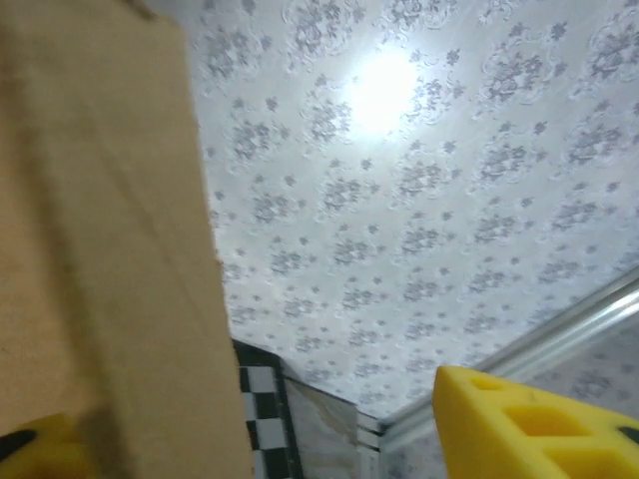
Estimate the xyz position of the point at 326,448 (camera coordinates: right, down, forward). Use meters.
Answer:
(0.010, 0.338, 0.627)

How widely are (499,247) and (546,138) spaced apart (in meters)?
0.143

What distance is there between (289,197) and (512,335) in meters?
0.395

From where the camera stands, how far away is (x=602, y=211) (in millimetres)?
434

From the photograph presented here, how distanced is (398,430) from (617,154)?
574mm

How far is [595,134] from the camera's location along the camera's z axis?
1.251 ft

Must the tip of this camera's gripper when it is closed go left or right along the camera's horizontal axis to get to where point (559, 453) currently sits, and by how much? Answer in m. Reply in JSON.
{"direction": "right", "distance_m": 0.035}

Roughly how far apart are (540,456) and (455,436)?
27 mm

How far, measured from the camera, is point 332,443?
2.095 ft

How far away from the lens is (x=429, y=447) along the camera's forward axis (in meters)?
0.666

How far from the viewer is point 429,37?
339 mm

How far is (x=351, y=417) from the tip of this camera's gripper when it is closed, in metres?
0.667

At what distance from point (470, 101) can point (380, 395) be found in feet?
1.741

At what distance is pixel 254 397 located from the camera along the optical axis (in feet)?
1.877

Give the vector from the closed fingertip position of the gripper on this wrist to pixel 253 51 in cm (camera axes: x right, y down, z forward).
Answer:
(-6.3, -20.8, 26.2)

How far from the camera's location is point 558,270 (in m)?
0.493

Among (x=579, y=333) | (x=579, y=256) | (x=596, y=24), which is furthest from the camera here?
(x=579, y=333)

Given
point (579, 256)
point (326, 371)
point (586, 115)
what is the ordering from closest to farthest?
point (586, 115), point (579, 256), point (326, 371)

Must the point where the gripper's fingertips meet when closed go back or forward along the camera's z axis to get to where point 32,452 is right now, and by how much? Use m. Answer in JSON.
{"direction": "back", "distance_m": 0.034}

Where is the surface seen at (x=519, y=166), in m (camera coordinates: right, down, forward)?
(0.209, -0.078, 0.408)

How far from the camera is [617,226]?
0.445m

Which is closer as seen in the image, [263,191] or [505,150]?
[505,150]

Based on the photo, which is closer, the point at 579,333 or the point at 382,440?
the point at 579,333

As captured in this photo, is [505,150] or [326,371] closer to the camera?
[505,150]

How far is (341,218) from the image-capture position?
0.465 m

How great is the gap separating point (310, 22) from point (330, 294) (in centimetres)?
34.0

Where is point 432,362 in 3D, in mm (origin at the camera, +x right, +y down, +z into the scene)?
(181, 199, 630)
